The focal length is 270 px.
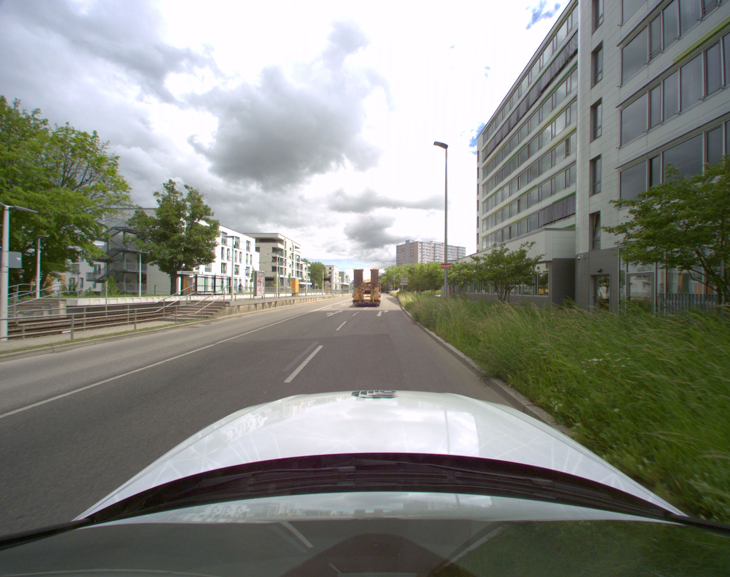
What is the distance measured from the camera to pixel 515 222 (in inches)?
1578

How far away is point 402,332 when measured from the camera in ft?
32.8

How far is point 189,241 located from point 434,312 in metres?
31.1

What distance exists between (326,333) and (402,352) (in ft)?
13.3

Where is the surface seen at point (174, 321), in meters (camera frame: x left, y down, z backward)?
(9.97, 1.72, -13.90)

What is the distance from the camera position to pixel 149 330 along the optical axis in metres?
10.1

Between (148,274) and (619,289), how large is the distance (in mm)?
54737

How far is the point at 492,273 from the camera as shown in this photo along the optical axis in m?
13.2

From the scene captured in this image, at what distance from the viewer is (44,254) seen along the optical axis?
2588cm

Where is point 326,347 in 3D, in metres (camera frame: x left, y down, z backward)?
(1.14, 1.58, -7.21)

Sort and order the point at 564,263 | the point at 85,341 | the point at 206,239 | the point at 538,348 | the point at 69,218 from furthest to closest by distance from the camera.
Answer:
the point at 206,239, the point at 69,218, the point at 564,263, the point at 85,341, the point at 538,348

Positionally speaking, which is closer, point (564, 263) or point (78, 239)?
point (564, 263)

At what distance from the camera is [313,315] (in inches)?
664

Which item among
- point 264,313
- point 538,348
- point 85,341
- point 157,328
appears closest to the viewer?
point 538,348

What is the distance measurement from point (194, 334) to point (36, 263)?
27.9 m

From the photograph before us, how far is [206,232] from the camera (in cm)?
3163

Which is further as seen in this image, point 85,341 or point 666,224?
point 85,341

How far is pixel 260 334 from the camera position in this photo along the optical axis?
9.60 meters

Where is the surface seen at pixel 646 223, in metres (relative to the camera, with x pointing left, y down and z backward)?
(-5.73, -1.29, -5.66)

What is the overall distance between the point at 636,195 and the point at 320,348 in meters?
8.54

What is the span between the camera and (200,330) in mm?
11006

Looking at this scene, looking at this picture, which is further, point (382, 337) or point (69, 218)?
point (69, 218)

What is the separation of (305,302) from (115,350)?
2521cm
